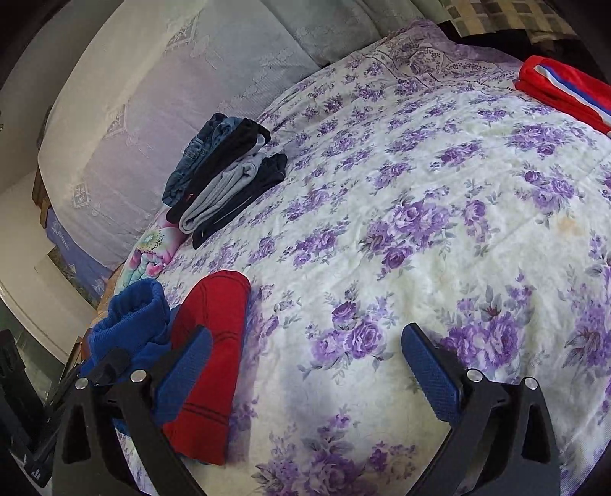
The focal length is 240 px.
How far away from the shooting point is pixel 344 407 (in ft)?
0.321

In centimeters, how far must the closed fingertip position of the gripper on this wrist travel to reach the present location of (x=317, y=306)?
3.0

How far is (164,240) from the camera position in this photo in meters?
0.568

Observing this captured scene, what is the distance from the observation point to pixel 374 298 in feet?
0.444

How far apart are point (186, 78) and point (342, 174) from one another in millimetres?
776

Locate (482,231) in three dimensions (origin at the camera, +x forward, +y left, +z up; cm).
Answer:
(10.8, -10.2, 1.7)

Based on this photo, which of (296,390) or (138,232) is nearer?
(296,390)

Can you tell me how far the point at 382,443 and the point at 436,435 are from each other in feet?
0.079

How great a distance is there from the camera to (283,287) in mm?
194

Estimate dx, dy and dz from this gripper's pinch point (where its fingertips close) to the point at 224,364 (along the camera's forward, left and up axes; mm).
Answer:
(6, 55, -31)

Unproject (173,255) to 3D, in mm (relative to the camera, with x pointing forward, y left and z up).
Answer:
(597, 382, 14)

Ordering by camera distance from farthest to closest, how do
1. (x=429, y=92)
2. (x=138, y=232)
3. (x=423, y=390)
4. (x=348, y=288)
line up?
(x=138, y=232), (x=429, y=92), (x=348, y=288), (x=423, y=390)

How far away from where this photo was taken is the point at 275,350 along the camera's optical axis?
149 mm

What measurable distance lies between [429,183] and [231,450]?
0.804 feet

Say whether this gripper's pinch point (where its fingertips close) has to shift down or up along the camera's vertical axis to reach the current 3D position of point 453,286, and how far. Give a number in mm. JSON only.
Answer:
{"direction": "up", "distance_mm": 23}

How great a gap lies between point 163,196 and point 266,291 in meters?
0.455

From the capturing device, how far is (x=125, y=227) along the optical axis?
3.040 ft

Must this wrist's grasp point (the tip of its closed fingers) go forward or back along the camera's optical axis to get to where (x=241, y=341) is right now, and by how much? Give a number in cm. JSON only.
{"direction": "forward", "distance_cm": 3.2}

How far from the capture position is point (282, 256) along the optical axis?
9.04 inches

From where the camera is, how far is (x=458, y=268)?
0.107 meters

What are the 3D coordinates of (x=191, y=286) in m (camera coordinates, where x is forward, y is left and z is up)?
(0.364, 0.196, -0.045)

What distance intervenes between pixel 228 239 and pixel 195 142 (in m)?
0.251

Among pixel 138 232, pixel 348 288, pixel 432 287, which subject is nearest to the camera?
pixel 432 287

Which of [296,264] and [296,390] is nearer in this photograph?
[296,390]

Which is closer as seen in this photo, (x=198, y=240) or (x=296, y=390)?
(x=296, y=390)

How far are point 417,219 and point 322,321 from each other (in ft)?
0.319

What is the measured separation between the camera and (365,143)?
1.069ft
